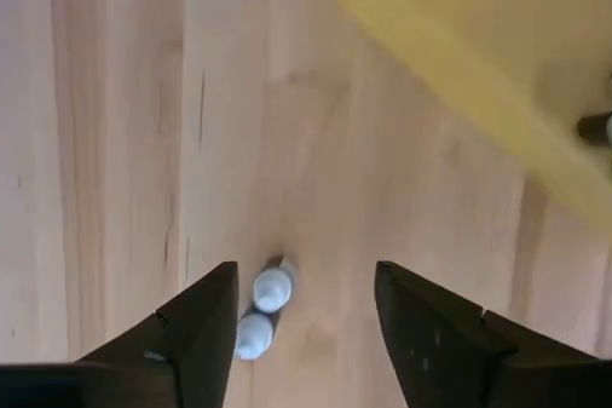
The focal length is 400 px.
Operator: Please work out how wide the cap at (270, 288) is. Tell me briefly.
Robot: Probably around 1.8 centimetres.
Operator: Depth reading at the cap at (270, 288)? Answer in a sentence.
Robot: The depth is 17.5 centimetres.
